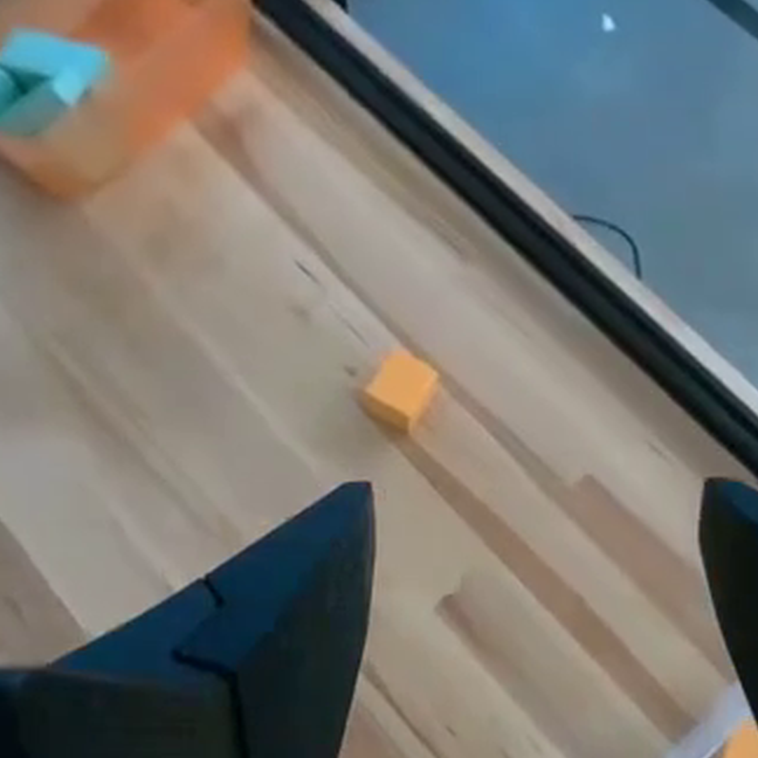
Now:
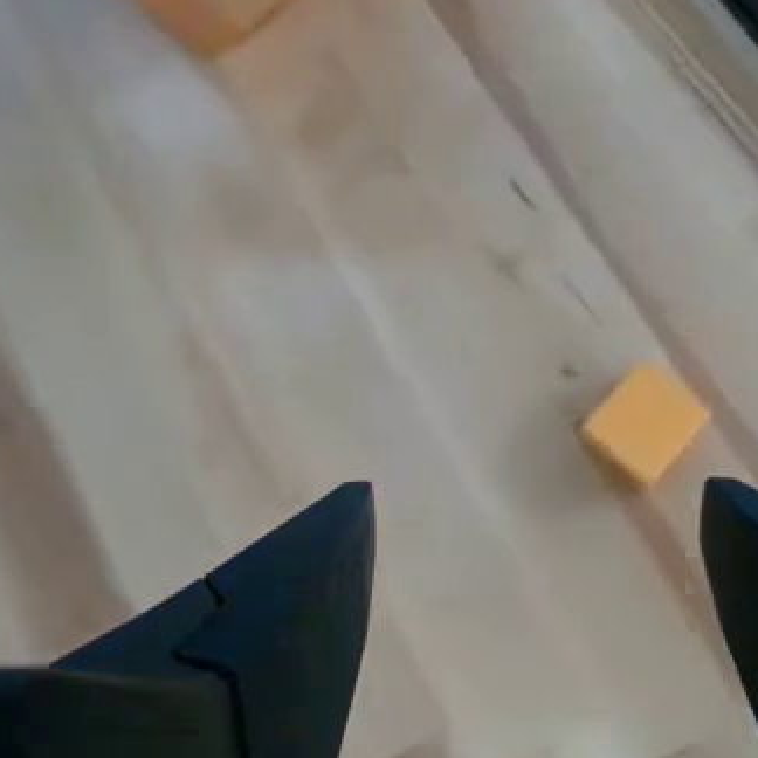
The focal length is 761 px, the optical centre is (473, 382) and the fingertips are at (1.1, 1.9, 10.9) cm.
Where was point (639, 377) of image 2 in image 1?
[392, 361]
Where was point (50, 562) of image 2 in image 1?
out of view
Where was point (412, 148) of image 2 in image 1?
[227, 249]
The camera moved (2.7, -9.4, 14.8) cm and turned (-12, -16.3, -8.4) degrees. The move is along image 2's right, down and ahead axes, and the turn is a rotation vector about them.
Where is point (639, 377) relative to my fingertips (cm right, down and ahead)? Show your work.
Match in image 1: (392, 361)
Lens distortion: small
Corrected for the turn = (392, 361) rotated by (12, 16.3, 8.4) degrees = (627, 201)
Disparity in y = 201 - 377 = -176 px
Pixels from centre = 201 - 382 = -181 px
Depth = (focal length * move down - pixels from centre * move ahead) / disparity = (761 * (-9.4) - (-181) * 14.8) / (-176) = (-7153.4 - (-2678.8)) / (-176) = -4474.6 / (-176) = 25.4 cm
Right of the camera = (x - centre x) * depth / focal length = (639 - 473) * 25.4 / 761 = 5.5 cm
Down from the camera = (y - centre y) * depth / focal length = (377 - 382) * 25.4 / 761 = -0.2 cm
Offset = (right, down, depth) - fingertips = (5.5, -0.2, 25.4) - (1.1, 1.9, 10.9) = (4.4, -2.1, 14.5) cm
Between the fingers? no
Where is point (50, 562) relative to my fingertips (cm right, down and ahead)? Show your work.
Match in image 1: out of view, so can't triangulate
Depth ~ 29.8 cm
Right of the camera ~ -16.8 cm
Down from the camera ~ 7.1 cm
Offset = (right, down, depth) - fingertips = (-16.8, 7.1, 29.8) - (1.1, 1.9, 10.9) = (-17.9, 5.2, 18.9) cm
Between the fingers? no
